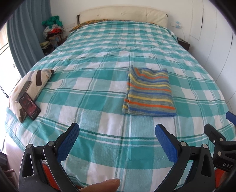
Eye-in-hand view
1. From where this photo was taken, how far away is the teal-and-white checked bedspread seen at (x=96, y=91) in cm? Number only.
36.0
2. how far behind the spot at pixel (x=89, y=148), depth-wise, is the spot at pixel (x=112, y=84) in cm? Number only.
16.5
3. Say the depth of the spot at pixel (x=143, y=48). Measure in cm. Number only.
66.2
4. Find the distance between the striped garment seen at (x=149, y=92) and the camera. Measure in cm. Number only.
31.7
5. Would you say the spot at pixel (x=62, y=85) or the spot at pixel (x=75, y=98) is farther from the camera?
spot at pixel (x=62, y=85)
6. Which one is more distant from the lens: the spot at pixel (x=80, y=151) or the spot at pixel (x=69, y=104)?
spot at pixel (x=69, y=104)
7. Measure how far the striped garment seen at (x=149, y=92) and the teal-and-white checked bedspread seen at (x=96, y=91) are from each other. Measure in cm. Number only.
20.6
